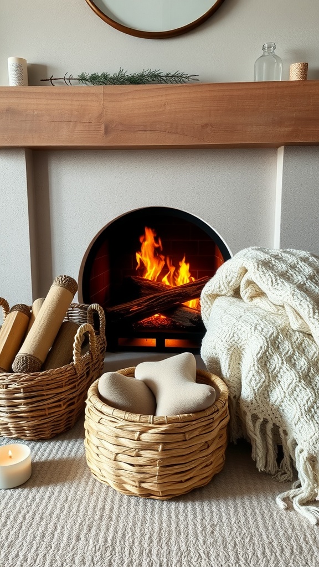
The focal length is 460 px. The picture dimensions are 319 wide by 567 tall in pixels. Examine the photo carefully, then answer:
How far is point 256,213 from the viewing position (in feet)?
6.40

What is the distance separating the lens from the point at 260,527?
1.03m

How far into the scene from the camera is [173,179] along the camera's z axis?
1.96 metres

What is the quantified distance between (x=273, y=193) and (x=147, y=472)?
129 cm

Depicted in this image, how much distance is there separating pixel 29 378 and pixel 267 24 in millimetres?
1616

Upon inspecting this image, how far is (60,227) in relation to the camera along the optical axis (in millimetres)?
2037

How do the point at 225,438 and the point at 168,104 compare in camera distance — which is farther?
the point at 168,104

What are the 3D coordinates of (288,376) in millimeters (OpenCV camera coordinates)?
(323, 233, 1147)

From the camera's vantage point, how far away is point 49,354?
1477 mm

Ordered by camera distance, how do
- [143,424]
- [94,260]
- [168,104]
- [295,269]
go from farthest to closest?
[94,260] → [168,104] → [295,269] → [143,424]

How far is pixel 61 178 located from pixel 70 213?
0.51 ft

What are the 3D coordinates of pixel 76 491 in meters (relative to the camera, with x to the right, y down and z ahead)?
(-0.21, 0.52, 1.15)

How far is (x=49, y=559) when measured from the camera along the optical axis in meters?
0.94

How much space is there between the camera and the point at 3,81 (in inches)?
76.3

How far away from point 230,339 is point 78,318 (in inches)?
31.1

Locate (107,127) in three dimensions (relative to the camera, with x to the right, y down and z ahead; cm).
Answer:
(-21, -61, 180)

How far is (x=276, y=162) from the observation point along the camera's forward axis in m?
1.92

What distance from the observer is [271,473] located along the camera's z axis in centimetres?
121

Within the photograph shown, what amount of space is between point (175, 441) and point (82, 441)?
0.44 metres

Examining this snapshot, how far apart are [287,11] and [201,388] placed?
1.55 meters

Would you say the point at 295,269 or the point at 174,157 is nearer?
the point at 295,269

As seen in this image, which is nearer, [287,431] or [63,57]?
[287,431]

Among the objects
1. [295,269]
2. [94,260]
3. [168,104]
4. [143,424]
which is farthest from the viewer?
[94,260]
